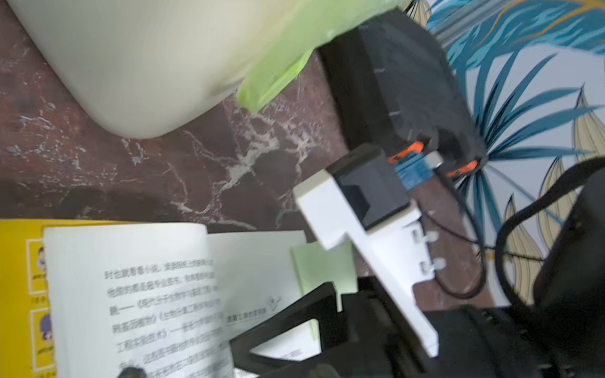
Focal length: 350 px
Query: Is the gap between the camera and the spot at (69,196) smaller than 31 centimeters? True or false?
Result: True
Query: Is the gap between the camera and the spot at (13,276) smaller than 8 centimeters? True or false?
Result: False
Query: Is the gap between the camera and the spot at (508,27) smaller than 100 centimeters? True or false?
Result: True
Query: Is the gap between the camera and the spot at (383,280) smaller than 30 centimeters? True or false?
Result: True
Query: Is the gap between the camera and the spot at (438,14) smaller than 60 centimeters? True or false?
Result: False
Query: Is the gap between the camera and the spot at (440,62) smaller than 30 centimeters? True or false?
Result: False
